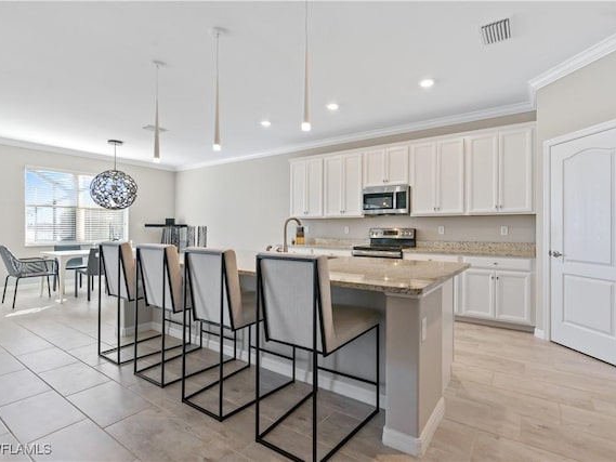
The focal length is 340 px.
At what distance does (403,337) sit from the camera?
168 centimetres

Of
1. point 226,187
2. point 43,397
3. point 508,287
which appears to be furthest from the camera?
point 226,187

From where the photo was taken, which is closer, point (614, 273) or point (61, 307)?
point (614, 273)

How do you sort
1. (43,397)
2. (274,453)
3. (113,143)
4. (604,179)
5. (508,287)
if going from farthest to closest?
(113,143)
(508,287)
(604,179)
(43,397)
(274,453)

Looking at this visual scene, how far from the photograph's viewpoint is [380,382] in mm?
2105

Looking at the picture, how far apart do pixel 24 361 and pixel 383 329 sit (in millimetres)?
3007

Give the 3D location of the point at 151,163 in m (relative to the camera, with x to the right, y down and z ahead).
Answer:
(-3.54, -1.52, 7.79)

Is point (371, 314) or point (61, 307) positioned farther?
point (61, 307)

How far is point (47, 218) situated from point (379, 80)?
6.39m

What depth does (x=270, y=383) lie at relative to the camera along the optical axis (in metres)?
2.47

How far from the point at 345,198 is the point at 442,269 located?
3.09 metres

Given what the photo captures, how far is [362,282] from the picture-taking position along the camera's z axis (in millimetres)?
1706

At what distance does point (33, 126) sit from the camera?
5.07 m

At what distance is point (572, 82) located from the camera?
3.00 meters

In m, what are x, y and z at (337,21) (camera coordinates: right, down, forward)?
(0.21, -1.51, 2.41)

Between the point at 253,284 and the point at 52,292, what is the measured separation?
4823mm

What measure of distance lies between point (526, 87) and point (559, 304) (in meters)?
2.25

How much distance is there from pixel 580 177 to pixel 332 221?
3418 millimetres

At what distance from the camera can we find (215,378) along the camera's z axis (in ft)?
8.45

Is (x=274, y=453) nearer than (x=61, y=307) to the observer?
Yes

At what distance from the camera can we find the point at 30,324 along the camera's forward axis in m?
4.03

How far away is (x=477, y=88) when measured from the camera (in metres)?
3.48

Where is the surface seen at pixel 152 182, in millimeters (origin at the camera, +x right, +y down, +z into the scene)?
(-3554, -1116, 7879)
